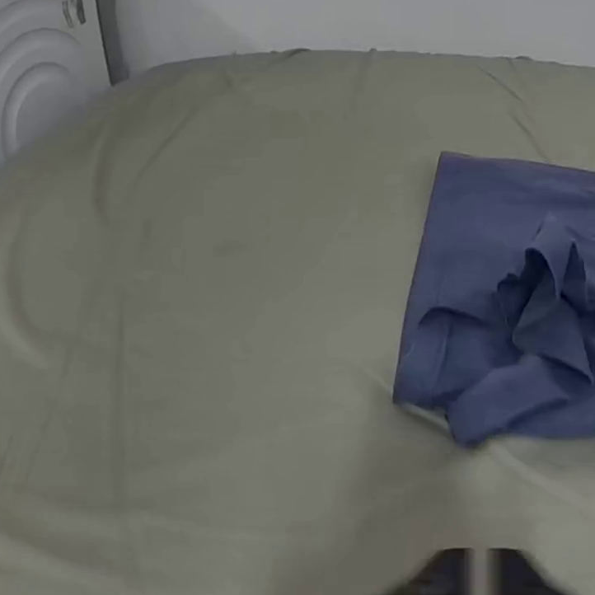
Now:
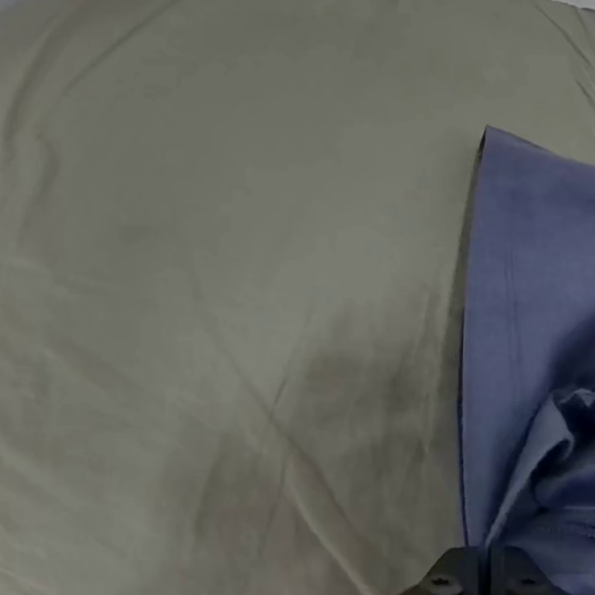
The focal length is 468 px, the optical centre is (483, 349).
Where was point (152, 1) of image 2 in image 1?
[173, 114]
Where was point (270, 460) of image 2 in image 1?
[336, 339]
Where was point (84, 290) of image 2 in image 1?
[195, 282]
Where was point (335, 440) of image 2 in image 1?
[374, 325]
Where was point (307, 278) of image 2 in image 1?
[343, 253]
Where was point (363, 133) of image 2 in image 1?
[361, 174]
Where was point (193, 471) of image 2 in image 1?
[287, 353]
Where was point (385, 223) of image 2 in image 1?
[386, 219]
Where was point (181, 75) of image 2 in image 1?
[222, 160]
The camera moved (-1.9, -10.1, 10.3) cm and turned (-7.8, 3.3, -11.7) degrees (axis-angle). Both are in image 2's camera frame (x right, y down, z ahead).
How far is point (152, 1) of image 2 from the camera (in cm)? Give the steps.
In image 1: (173, 114)
Lens distortion: too large to triangulate
Depth ≈ 34.0 cm
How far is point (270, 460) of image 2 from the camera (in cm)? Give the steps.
In image 1: (336, 339)
Lens distortion: too large to triangulate
Depth ≈ 15.5 cm
